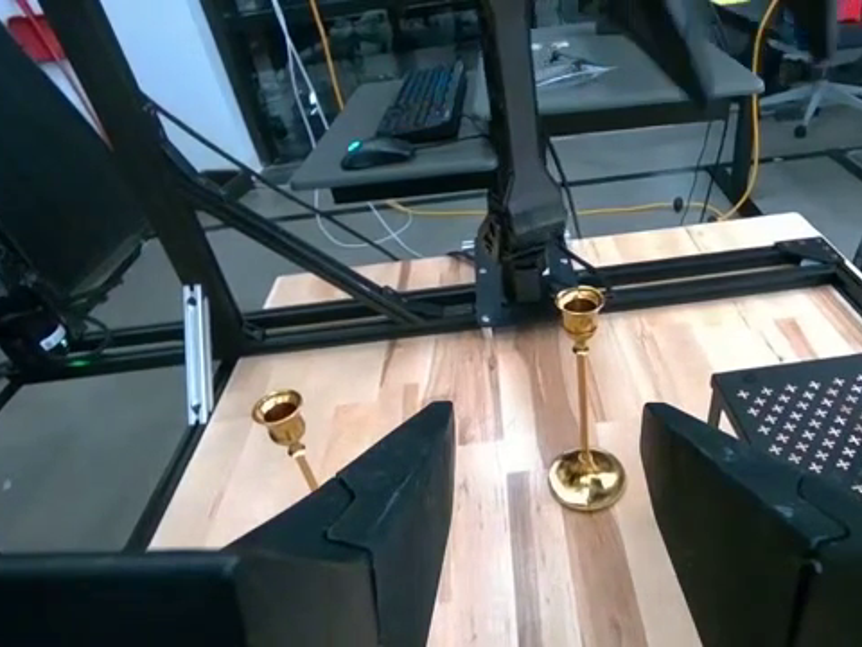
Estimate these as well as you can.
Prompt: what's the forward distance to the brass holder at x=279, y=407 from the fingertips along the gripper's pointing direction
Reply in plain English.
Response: Looks like 9.8 inches.

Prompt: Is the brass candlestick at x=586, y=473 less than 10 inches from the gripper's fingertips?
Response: nope

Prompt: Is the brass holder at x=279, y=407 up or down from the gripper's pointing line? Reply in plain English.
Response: For pointing at the brass holder at x=279, y=407, the required vertical shift in the gripper's own frame is down.

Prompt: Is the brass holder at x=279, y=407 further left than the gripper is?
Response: yep

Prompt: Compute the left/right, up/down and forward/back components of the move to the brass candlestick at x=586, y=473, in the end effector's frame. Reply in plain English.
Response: The gripper should go 2.4 inches to the right, 9.5 inches down and 13.0 inches forward.

